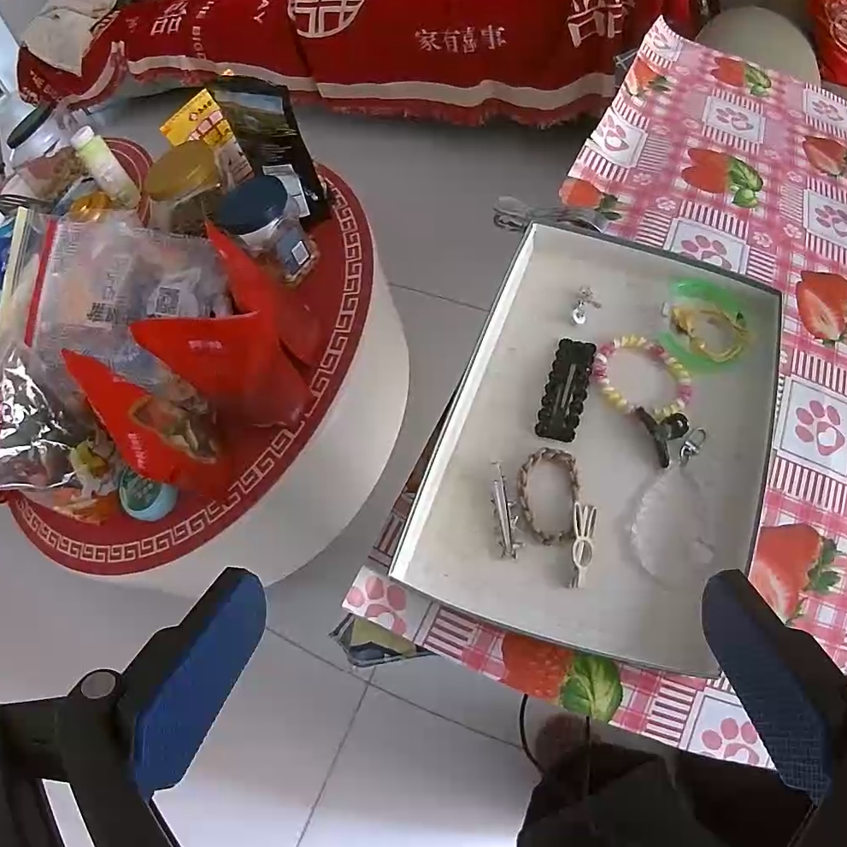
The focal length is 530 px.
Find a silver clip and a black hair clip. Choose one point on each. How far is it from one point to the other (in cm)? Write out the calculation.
Silver clip: at (508, 540), depth ≈ 32.5 cm
Black hair clip: at (569, 379), depth ≈ 36.4 cm
Gap across the image ≈ 11.3 cm
Depth gap = 36.4 - 32.5 = 3.9 cm
Total distance = √(gap across the image² + depth gap²) = √(11.3² + 3.9²) = 12.0 cm
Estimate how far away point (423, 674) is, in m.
0.823
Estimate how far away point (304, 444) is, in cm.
59.4
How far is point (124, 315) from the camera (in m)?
0.549
